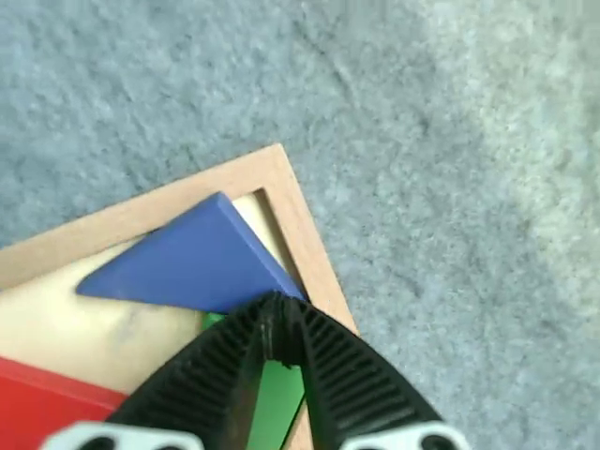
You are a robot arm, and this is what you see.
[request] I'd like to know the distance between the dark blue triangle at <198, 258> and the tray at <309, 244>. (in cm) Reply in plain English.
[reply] Straight line: 3.2 cm.
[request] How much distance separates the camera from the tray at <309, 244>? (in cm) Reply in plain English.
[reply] I'd estimate 12.3 cm.
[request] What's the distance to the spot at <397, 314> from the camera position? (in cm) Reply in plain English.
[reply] 13.9 cm, roughly.
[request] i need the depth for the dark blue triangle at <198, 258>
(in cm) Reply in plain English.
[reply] Maybe 11.4 cm.
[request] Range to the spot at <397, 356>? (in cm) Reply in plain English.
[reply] Looks like 14.0 cm.
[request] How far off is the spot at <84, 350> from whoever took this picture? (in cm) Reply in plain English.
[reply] Roughly 12.0 cm.
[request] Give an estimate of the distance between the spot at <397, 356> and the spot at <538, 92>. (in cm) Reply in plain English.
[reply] Around 9.9 cm, point to point.
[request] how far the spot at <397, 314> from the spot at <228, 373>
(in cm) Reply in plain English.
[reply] Around 6.7 cm.
